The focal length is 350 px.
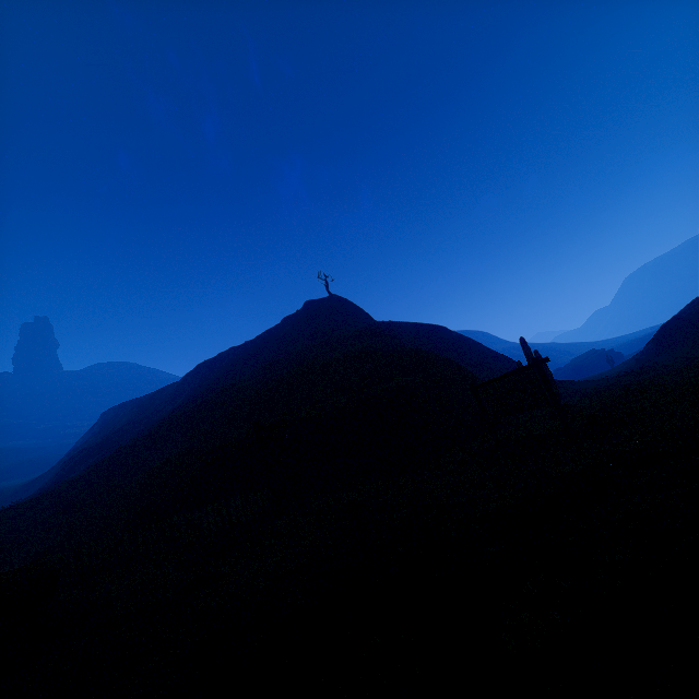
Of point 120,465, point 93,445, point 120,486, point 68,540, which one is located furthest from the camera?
point 93,445

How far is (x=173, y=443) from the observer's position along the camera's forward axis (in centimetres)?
2550

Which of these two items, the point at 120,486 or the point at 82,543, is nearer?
the point at 82,543

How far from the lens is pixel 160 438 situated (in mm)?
26156

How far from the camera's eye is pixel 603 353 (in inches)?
3076

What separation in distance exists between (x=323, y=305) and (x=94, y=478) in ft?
97.1

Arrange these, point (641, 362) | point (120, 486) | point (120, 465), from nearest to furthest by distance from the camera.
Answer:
point (120, 486) → point (120, 465) → point (641, 362)

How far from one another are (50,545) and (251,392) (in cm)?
1201

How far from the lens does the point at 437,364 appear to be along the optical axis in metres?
19.2

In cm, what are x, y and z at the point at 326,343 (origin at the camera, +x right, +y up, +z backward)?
(-207, 53, -3080)

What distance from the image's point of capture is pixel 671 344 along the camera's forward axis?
3191cm

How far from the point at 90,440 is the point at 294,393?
174 feet

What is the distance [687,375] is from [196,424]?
2753cm

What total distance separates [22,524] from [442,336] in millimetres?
36403

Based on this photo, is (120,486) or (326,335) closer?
(120,486)

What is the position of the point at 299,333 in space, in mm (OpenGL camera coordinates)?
(-6101, 1944, -42906)

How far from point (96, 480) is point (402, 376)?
2325 cm

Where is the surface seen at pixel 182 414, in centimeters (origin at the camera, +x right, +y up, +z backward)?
(-1319, -515, -2767)

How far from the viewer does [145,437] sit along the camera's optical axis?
1080 inches

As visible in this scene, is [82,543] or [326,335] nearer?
[82,543]

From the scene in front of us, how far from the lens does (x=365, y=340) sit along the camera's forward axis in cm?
2889

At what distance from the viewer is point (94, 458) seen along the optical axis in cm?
3806

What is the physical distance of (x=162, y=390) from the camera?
59.5 m
